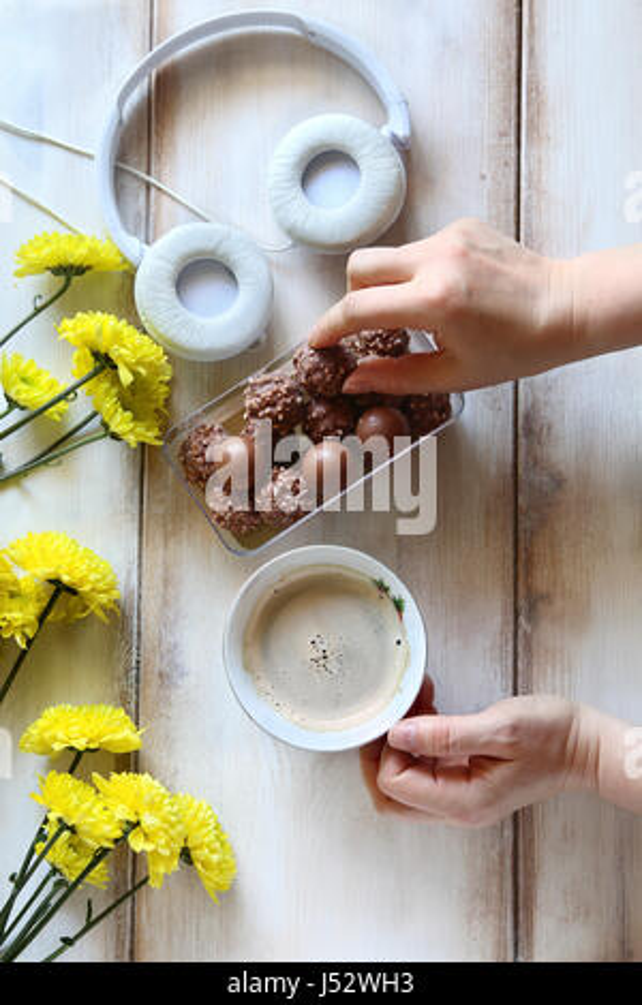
From the lens, the chocolate candy at (200, 454) is about 32 in away.
Looking through the camera, the headphone ear cup at (182, 319) is about 32 in away.
Along the camera's viewing axis, the white coffee cup at (268, 708) is 32 in out.
The headphone headband at (232, 26) has a depth from the camera of 33 in.
The distance between the lens and the white headphone at (285, 195) is 32 in.
The distance from the camera to the glass tray at (234, 426) is 32 in.
